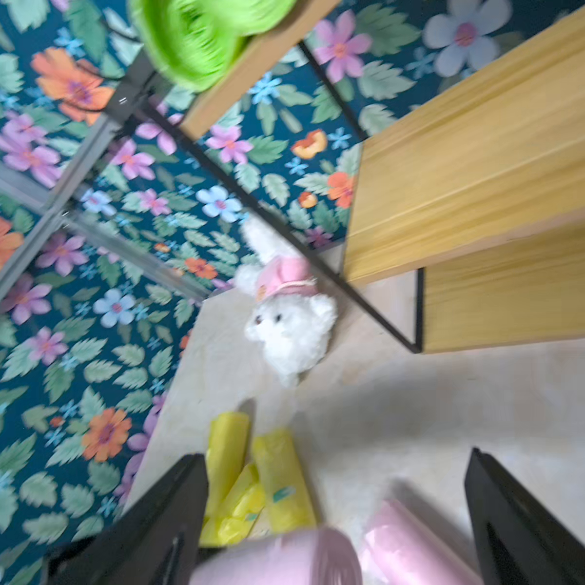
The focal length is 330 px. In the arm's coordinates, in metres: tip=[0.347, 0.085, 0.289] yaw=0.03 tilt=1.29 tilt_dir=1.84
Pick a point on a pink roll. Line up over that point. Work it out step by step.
Pink roll: pixel (306, 557)
Going straight down, the gripper lands at: (560, 558)
Error right in the picture ~ -0.091 m
Error up in the picture ~ -0.007 m
Picture right, in the arm's axes = (cos(yaw), sin(yaw)) = (cos(0.03), sin(0.03)) = (1.000, 0.030)
Picture up, in the arm's axes = (-sin(yaw), cos(yaw)) = (-0.030, 1.000)
Move = error right * picture right + error up * picture up = -0.091 * (1.000, 0.030) + (-0.007) * (-0.030, 1.000) = (-0.091, -0.010) m
Goal = tip + move = (0.347, 0.085) + (-0.091, -0.010) = (0.256, 0.075) m
Length of the move = sqrt((-0.091)**2 + (-0.010)**2) = 0.092 m
Lined up to begin with (within 0.02 m)? 0.092 >= 0.02, so no
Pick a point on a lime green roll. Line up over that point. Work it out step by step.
Lime green roll: pixel (192, 47)
Going straight down, the gripper lands at: (560, 558)
Error right in the picture ~ -0.028 m
Error up in the picture ~ 0.181 m
Picture right, in the arm's axes = (cos(yaw), sin(yaw)) = (cos(0.03), sin(0.03)) = (1.000, 0.030)
Picture up, in the arm's axes = (-sin(yaw), cos(yaw)) = (-0.030, 1.000)
Move = error right * picture right + error up * picture up = -0.028 * (1.000, 0.030) + 0.181 * (-0.030, 1.000) = (-0.033, 0.180) m
Goal = tip + move = (0.347, 0.085) + (-0.033, 0.180) = (0.314, 0.265) m
Length of the move = sqrt((-0.033)**2 + 0.180**2) = 0.183 m
Lined up to begin with (within 0.02 m)? 0.183 >= 0.02, so no
